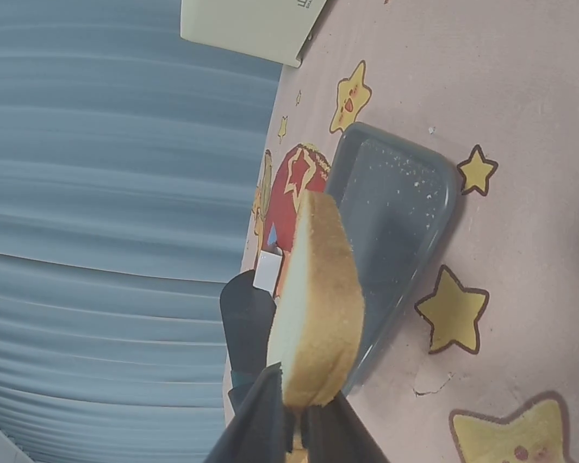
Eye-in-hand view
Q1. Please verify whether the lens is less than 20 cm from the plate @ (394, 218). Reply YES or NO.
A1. YES

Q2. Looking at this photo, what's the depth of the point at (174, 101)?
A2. 82.4 cm

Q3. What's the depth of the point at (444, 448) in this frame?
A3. 8.9 cm

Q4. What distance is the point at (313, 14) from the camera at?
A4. 25.0 cm

